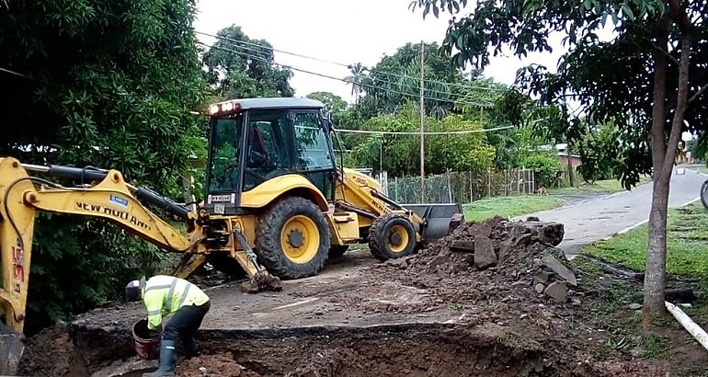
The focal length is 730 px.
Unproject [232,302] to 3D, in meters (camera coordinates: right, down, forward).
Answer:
(-1.43, 1.33, 8.52)

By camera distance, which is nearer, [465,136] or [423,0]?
[423,0]

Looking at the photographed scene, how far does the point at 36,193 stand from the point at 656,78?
645cm

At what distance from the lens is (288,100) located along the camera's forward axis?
1051 cm

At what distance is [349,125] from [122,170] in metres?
33.0

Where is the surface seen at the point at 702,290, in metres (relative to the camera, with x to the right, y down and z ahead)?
(4.30, 1.25, 8.98)

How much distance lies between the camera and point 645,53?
324 inches

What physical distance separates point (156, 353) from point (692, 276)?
7591mm

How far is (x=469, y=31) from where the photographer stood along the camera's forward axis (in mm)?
7352

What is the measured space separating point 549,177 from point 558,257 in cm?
3407

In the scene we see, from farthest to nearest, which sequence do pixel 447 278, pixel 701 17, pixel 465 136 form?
1. pixel 465 136
2. pixel 447 278
3. pixel 701 17

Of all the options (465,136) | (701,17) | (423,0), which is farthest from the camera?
(465,136)

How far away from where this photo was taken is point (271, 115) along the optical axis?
1032cm

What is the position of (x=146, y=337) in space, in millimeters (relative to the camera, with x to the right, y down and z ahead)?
(-1982, 1428, 6965)

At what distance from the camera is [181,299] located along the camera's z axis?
662 centimetres

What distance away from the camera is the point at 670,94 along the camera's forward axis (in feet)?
27.2

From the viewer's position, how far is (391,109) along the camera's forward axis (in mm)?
42750

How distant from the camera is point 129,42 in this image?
30.6 ft

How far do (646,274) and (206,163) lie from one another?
6.36 metres

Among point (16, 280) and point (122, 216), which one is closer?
point (16, 280)

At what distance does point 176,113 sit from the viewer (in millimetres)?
9906

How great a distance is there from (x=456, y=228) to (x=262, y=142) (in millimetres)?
3357

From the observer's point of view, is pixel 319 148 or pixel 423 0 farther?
pixel 319 148
